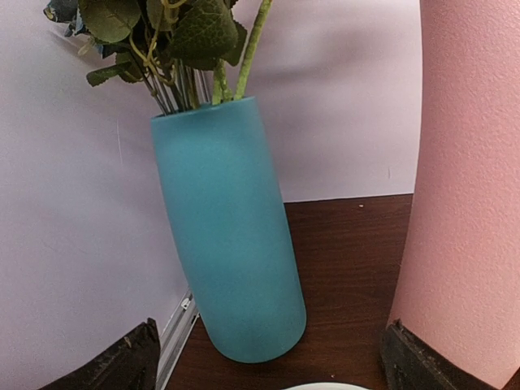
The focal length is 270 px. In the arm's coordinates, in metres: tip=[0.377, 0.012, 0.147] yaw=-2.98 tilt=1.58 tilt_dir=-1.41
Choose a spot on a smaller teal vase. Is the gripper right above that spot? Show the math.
Smaller teal vase: pixel (231, 236)
Where the gripper would land: below the picture
Gap right in the picture ~ -0.023 m
Gap up in the picture ~ 0.078 m
Picture right, in the arm's axes = (cos(yaw), sin(yaw)) = (cos(-2.98), sin(-2.98)) = (-0.987, -0.161)
Picture up, in the arm's axes = (-sin(yaw), cos(yaw)) = (0.161, -0.987)
Move = gap right * picture right + gap up * picture up = -0.023 * (-0.987, -0.161) + 0.078 * (0.161, -0.987) = (0.035, -0.073) m
New position = tip + move = (0.377, 0.012) + (0.035, -0.073) = (0.412, -0.061) m
Distance to move = sqrt(0.035**2 + (-0.073)**2) = 0.081 m
Lined up (within 0.02 m)? 0.081 >= 0.02, so no
